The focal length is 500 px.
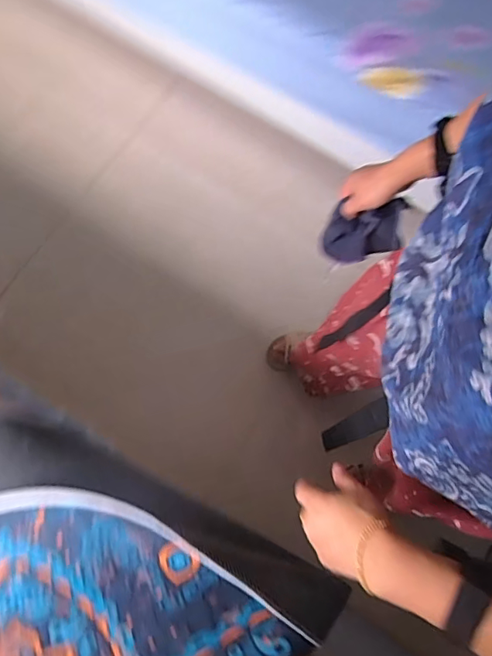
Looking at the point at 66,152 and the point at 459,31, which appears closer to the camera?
the point at 459,31

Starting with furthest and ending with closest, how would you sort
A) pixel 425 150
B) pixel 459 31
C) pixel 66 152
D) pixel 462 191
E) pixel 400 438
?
pixel 66 152 → pixel 459 31 → pixel 425 150 → pixel 400 438 → pixel 462 191

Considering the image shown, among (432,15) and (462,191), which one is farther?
(432,15)

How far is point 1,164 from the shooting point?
6.223 feet

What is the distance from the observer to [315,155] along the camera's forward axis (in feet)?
4.809

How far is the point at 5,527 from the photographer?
0.604m

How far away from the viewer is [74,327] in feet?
4.871

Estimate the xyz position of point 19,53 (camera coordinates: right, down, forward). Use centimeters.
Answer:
(-71.1, -86.3, 168.6)

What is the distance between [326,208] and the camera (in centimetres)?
152.8

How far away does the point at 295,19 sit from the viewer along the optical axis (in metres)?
1.062

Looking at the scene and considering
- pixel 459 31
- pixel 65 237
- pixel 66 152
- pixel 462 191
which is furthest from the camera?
pixel 66 152

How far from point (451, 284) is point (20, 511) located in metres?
0.539

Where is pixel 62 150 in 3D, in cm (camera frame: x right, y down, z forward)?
(-68.3, -66.0, 196.4)

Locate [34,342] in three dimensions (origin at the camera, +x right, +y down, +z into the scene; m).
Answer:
(-0.592, 0.042, 1.453)

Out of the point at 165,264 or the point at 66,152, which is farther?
the point at 66,152

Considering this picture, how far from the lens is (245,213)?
148.2 centimetres

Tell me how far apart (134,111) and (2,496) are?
1165 mm

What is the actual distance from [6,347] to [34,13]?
3.301ft

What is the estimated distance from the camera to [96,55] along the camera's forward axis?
148.5 centimetres

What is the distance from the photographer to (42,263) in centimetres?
140.7

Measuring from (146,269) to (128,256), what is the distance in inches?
2.58

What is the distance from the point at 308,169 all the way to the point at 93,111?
2.126 ft

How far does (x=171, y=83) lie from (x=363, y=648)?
1429 millimetres
